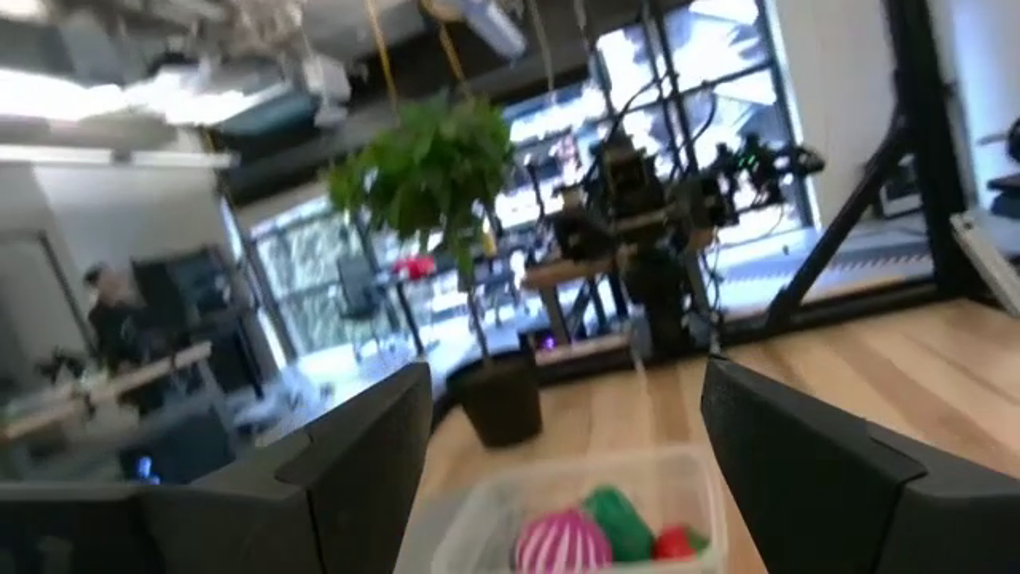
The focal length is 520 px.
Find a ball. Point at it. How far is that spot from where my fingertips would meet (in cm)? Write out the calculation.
Where the fingertips would meet: at (562, 383), depth ≈ 11.0 cm
Ball: at (561, 542), depth ≈ 28.7 cm
Forward = object depth - fingertip depth = 28.7 - 11.0 = 17.7 cm
Right of the fingertips ≈ 1.6 cm
Down from the fingertips ≈ 12.0 cm
Distance = √(forward² + right² + down²) = √(17.7² + 1.6² + 12.0²) = 21.4 cm
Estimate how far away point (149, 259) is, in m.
3.98
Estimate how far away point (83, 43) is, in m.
3.21
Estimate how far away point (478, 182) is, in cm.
58.4
